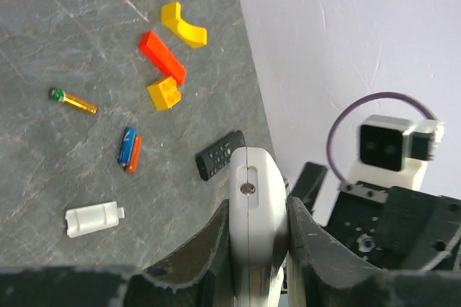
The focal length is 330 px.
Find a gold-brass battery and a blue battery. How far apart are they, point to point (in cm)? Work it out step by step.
Gold-brass battery: pixel (57, 94), depth ≈ 28.1 cm
Blue battery: pixel (129, 132), depth ≈ 35.4 cm
Difference in the image plane ≈ 4.1 cm
Depth difference = 35.4 - 28.1 = 7.3 cm
Distance = sqrt(difference in the image plane^2 + depth difference^2) = sqrt(4.1^2 + 7.3^2) = 8.4 cm
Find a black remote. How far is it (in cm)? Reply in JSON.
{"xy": [212, 158], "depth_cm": 50.0}
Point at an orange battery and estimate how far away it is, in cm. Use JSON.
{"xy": [131, 167], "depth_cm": 35.1}
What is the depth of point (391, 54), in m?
0.69
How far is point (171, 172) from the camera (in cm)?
42.7
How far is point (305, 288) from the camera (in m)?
0.07
